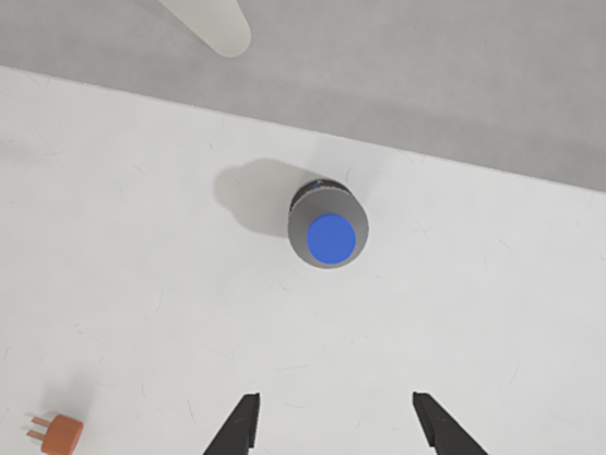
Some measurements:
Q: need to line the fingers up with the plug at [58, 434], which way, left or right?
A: Left.
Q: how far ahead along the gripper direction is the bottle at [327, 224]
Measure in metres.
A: 0.167 m.
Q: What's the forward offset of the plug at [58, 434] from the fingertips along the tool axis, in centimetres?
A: 25.6 cm.
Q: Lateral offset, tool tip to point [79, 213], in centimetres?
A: Left by 19.3 cm.
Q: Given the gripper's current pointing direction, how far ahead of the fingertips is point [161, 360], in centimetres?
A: 28.0 cm.
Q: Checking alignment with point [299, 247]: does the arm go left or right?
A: Left.
